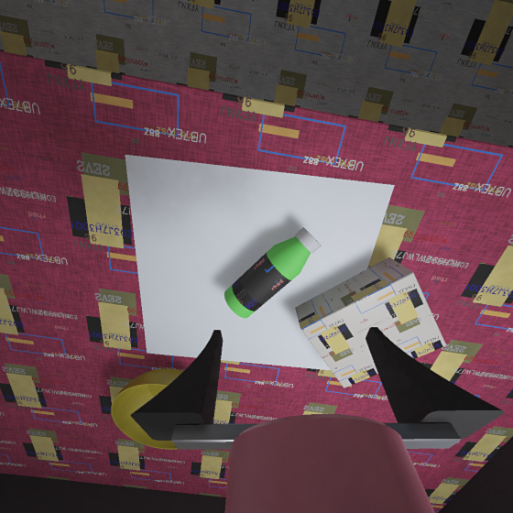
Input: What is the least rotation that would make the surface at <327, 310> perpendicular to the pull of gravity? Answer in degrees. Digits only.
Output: 89
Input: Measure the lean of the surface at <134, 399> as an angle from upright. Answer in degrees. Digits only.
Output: 39
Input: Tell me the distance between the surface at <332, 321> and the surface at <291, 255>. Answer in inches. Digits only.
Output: 3.9
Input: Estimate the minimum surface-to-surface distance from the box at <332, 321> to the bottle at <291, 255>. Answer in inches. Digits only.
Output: 1.9
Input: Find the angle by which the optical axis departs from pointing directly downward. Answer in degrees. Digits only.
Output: 21
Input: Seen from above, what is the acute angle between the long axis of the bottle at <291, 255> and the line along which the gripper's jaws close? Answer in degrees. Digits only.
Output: 44
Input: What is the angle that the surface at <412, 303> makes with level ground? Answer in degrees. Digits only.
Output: 0
